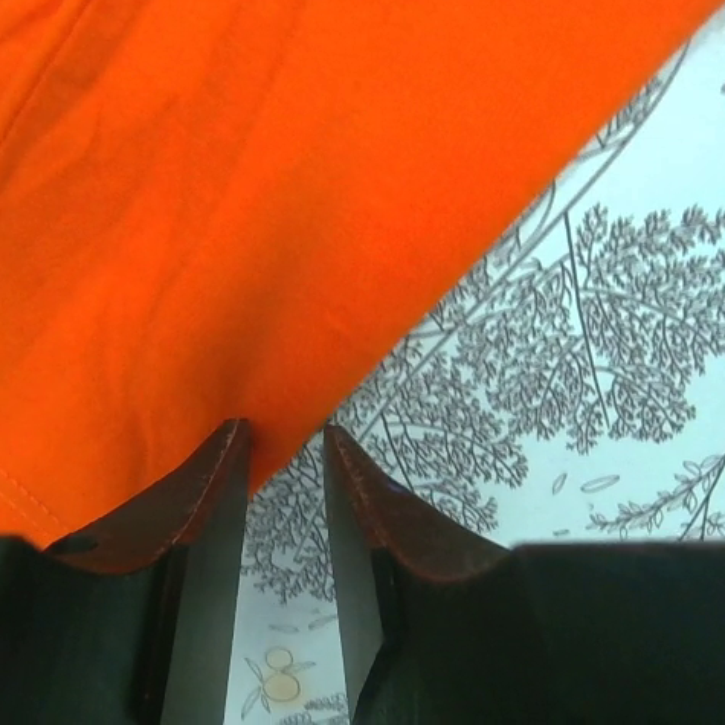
So if I just push forward from here, do I pass within 40 millimeters of the orange fabric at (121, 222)? Yes or no?
Answer: No.
